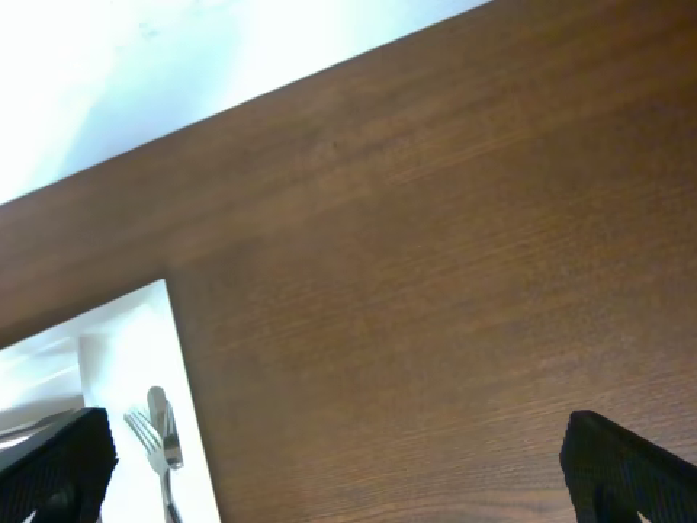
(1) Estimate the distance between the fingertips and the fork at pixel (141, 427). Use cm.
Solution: 37.3 centimetres.
